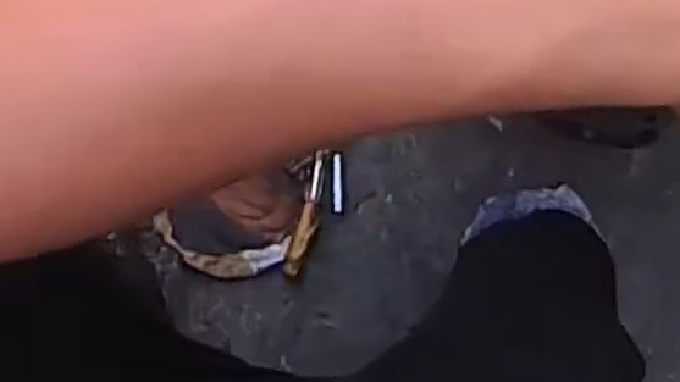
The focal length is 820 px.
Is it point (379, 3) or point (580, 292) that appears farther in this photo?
point (580, 292)

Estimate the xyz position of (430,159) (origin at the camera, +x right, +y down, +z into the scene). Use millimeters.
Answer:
(102, -36, 931)

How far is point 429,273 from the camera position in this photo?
3.013 ft

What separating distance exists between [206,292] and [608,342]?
412 mm

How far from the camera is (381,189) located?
91.7 centimetres

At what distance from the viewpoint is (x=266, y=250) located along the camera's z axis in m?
0.875

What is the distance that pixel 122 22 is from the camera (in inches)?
7.90

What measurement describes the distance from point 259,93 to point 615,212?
83.0 cm

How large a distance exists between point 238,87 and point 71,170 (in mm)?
44

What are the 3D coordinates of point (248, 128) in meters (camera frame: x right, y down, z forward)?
(-0.023, -0.015, 0.205)

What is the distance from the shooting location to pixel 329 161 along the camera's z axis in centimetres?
89.1

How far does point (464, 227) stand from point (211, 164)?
739 millimetres

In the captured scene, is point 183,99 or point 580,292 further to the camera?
point 580,292

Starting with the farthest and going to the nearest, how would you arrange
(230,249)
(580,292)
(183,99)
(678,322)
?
(678,322) → (230,249) → (580,292) → (183,99)

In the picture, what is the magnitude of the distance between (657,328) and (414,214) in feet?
1.067

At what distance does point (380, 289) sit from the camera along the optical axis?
907mm

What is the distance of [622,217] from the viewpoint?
0.959 meters

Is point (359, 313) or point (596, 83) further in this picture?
point (359, 313)

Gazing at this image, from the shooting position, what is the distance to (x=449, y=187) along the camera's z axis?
0.932 meters

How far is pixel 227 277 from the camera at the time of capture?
876mm

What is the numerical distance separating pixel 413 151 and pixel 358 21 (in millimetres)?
731

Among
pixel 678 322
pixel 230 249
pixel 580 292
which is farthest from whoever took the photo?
pixel 678 322

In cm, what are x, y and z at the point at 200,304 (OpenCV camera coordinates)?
(-14.8, 12.1, 88.3)
